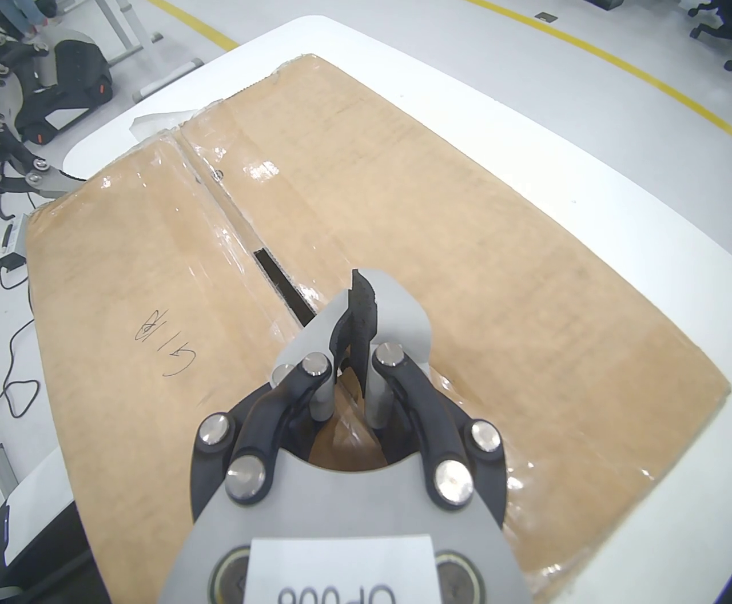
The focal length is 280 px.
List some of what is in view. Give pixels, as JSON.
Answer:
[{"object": "dark slit", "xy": [280, 279]}]

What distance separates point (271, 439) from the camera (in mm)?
65

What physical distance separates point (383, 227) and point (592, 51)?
7.628ft

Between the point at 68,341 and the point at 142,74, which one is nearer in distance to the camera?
the point at 68,341

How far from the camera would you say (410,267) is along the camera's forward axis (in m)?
0.135

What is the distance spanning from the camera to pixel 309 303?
0.133m

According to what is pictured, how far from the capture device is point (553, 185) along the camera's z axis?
32.8 cm

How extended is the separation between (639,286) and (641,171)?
1.346 metres

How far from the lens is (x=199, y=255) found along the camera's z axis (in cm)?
14.6

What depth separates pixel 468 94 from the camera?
1.317 feet

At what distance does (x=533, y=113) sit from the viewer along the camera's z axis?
1.230m

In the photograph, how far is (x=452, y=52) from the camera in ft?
4.755

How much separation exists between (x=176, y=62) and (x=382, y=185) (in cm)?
239.9

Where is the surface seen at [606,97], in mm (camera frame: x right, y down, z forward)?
(1293, -1017, 1243)

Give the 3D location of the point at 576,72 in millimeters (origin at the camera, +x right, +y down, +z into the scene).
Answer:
(1205, -1207, 1322)

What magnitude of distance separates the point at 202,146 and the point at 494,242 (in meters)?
0.189

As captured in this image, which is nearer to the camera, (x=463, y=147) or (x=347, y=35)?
(x=463, y=147)

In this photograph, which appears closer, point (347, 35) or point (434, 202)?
point (434, 202)
